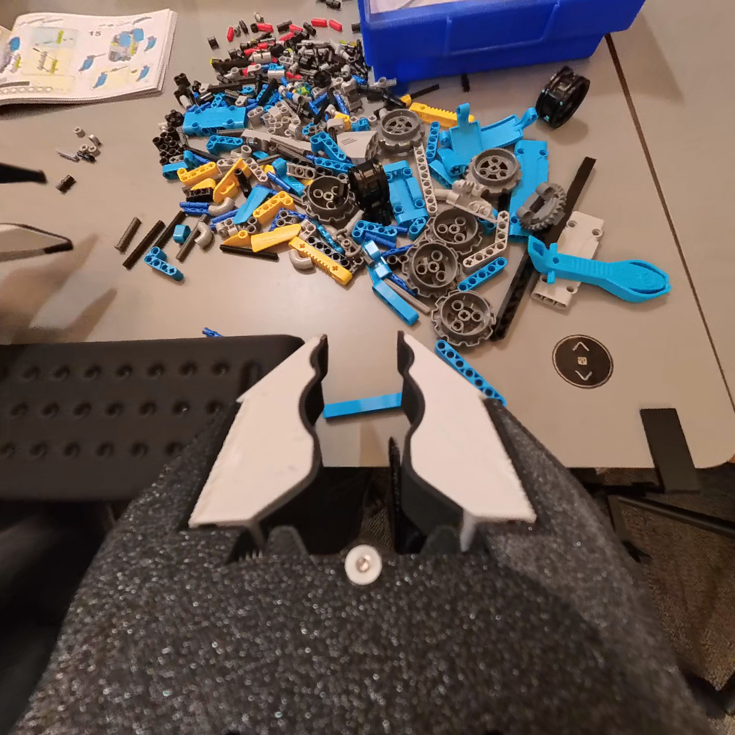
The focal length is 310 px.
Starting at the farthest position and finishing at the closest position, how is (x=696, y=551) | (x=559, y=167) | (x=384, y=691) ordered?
1. (x=696, y=551)
2. (x=559, y=167)
3. (x=384, y=691)

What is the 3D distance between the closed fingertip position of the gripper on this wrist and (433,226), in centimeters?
11.2

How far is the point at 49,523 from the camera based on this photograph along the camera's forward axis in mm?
200

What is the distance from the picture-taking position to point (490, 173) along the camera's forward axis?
223 millimetres

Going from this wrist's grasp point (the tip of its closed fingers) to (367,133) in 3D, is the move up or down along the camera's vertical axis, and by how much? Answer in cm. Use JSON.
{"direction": "up", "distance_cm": 16.9}

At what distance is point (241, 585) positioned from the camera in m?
0.049

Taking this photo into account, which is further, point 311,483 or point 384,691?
point 311,483

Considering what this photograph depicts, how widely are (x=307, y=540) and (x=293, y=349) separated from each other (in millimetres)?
113

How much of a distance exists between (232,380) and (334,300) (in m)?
0.087

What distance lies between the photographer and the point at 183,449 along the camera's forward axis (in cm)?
17.5

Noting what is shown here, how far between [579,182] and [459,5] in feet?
0.505

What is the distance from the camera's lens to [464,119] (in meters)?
0.236

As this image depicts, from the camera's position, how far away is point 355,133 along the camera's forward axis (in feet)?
0.820

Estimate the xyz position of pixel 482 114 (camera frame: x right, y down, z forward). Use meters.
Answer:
(0.096, -0.213, 0.259)

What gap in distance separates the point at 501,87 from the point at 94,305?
0.379 m

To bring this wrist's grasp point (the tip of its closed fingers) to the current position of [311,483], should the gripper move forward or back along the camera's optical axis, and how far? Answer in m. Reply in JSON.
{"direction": "back", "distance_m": 0.083}

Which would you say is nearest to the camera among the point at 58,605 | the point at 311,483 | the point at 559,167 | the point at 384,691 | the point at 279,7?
the point at 384,691

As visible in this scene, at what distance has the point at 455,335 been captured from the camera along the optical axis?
0.625ft

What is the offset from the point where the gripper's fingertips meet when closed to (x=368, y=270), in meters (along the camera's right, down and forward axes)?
(0.002, -0.055, 0.071)

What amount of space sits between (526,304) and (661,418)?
0.100 meters

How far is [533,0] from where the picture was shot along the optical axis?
8.60 inches

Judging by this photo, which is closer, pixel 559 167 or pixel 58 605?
pixel 58 605

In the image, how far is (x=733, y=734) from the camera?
2.076 feet

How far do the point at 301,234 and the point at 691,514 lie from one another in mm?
923

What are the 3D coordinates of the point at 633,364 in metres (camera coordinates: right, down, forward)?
(0.164, -0.002, 0.190)

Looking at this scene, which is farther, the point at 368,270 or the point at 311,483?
the point at 368,270

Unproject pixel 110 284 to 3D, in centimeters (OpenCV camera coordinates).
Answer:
(-19.9, -6.5, 23.9)
